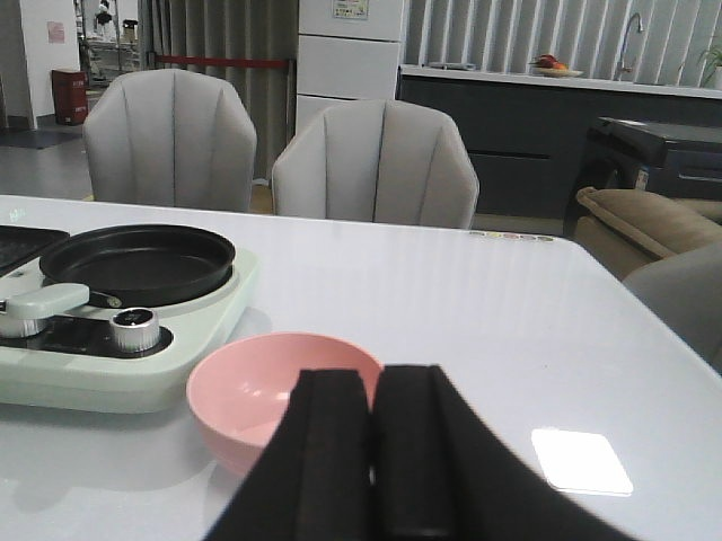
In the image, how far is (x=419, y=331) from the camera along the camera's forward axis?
1.895 feet

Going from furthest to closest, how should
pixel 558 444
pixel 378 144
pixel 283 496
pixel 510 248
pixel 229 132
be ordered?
pixel 229 132 > pixel 378 144 > pixel 510 248 > pixel 558 444 > pixel 283 496

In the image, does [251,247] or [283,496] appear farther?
[251,247]

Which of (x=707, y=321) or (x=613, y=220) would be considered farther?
(x=613, y=220)

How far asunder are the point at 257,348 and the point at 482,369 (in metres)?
0.218

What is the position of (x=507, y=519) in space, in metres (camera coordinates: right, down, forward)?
(0.018, 0.032, 0.068)

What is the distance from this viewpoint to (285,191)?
4.179ft

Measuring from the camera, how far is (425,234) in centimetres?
88.1

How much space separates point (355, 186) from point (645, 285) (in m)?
0.765

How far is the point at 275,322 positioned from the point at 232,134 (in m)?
1.227

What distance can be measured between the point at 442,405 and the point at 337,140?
127.7cm

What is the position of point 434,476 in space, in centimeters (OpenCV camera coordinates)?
(1.2, 3.3, 8.5)

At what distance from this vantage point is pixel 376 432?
0.098 metres

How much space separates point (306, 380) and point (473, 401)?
384 mm

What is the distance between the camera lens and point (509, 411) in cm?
45.7

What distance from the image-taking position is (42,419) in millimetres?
401

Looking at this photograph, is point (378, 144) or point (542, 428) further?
point (378, 144)

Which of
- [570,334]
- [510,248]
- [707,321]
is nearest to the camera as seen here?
[570,334]

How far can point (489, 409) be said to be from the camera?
45.8 centimetres

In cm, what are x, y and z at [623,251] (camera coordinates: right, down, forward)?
(67.5, -1.4, 142.5)

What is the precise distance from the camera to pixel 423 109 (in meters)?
1.355

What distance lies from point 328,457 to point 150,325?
13.29 inches

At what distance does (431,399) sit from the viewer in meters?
0.104
